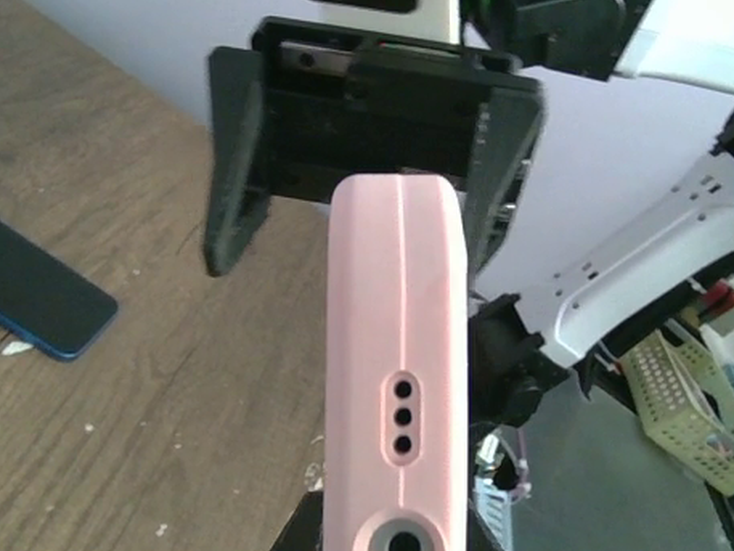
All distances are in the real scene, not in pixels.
Find the distance between pixel (x=169, y=440) and pixel (x=452, y=309).
approximately 39.6 cm
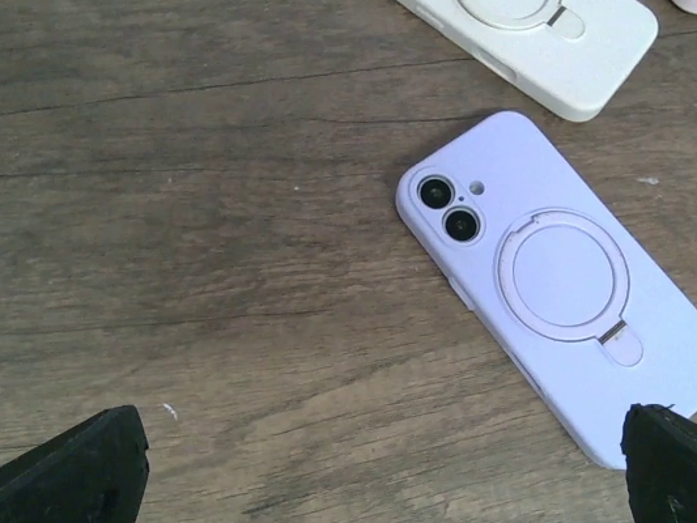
Find the distance between pixel (x=216, y=493) and pixel (x=487, y=212).
approximately 15.8 cm
